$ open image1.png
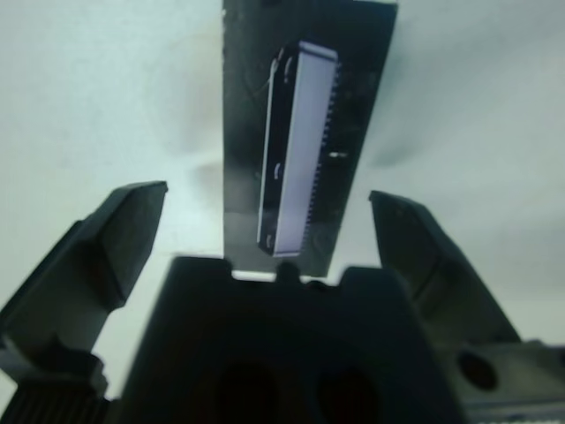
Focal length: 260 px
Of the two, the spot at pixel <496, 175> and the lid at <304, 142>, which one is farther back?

The spot at pixel <496, 175>

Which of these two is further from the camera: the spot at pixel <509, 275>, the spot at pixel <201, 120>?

The spot at pixel <509, 275>

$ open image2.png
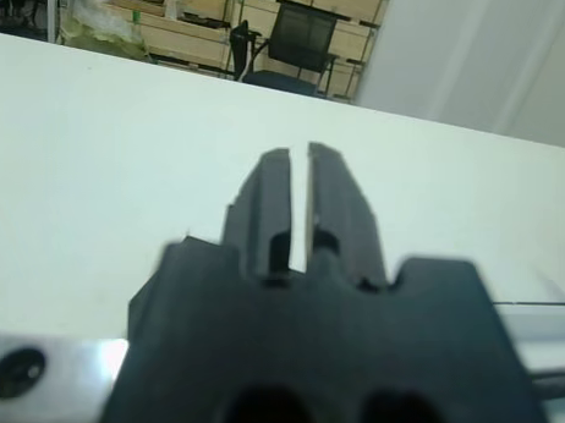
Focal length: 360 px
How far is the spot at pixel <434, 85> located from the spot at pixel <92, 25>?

238.6 centimeters

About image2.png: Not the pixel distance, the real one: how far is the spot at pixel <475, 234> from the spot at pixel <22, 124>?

39.2 centimeters

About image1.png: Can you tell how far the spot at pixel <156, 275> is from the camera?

16.3 centimeters

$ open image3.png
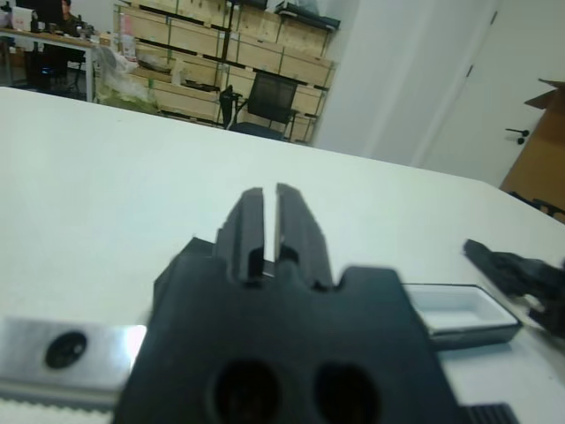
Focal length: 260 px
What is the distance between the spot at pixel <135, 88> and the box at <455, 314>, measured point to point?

254.5 centimeters

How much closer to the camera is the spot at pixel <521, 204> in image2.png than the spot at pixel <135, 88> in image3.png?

174.8 centimeters

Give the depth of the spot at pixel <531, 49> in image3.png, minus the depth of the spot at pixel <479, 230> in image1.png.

181.5 centimeters

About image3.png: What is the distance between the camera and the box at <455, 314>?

20.6 centimeters

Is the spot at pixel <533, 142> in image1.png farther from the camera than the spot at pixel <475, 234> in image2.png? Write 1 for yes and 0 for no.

0

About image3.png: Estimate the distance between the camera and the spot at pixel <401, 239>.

31.1 centimeters

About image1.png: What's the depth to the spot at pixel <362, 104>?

9.2 centimeters

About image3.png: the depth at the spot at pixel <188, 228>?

23.9 centimeters

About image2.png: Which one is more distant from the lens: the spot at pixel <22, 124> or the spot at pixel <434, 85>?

The spot at pixel <434, 85>

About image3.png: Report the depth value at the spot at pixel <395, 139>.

282.7 centimeters

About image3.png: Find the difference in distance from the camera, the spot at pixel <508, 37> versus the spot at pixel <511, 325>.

197.2 centimeters

